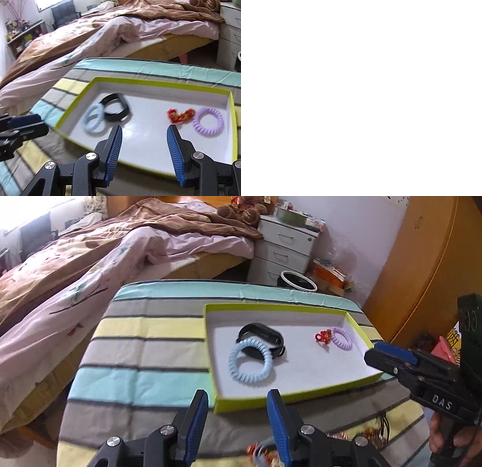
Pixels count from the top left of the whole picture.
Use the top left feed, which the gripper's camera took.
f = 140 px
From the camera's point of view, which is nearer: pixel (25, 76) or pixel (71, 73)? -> The nearer one is pixel (71, 73).
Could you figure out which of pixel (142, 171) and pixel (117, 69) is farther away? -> The more distant is pixel (117, 69).
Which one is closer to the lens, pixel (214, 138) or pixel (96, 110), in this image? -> Pixel (214, 138), it seems.
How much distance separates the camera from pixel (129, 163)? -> About 15.4 centimetres.
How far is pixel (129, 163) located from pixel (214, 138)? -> Roughly 12.9 centimetres in a straight line.
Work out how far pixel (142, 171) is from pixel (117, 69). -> About 26.7 centimetres, straight-line.
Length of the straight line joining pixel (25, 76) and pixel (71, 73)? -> Looks like 42.0 centimetres.
